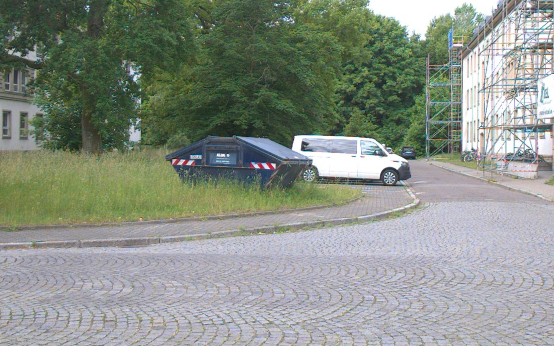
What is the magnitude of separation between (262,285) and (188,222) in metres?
7.70

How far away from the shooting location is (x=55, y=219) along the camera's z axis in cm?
1455

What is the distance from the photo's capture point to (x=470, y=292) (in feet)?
25.5

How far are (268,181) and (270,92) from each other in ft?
99.9

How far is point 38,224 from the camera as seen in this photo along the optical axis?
562 inches

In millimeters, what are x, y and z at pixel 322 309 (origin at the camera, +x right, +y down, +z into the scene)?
(423, 1202, 6925)

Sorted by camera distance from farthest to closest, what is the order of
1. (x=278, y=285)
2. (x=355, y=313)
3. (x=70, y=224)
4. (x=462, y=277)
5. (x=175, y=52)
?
(x=175, y=52) > (x=70, y=224) > (x=462, y=277) > (x=278, y=285) > (x=355, y=313)

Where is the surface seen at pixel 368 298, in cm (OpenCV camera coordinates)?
(90, 117, 732)

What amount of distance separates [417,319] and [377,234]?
22.4 ft

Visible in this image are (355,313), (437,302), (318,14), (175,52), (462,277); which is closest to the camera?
(355,313)

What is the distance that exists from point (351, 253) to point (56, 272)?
414 cm

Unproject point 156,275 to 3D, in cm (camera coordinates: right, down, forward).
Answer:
(-140, 114, 876)

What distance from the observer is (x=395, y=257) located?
401 inches

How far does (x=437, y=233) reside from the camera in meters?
13.4

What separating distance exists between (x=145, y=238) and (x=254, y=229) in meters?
2.24

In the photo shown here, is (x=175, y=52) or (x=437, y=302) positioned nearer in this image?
(x=437, y=302)

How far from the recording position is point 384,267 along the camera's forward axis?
30.4ft

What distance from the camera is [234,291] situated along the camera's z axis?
25.1 ft

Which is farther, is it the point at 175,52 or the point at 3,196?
the point at 175,52

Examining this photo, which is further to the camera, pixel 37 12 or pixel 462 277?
pixel 37 12

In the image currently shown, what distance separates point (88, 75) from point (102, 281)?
1028 inches

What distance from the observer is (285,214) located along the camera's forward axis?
56.4 ft

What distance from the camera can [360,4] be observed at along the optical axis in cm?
6000
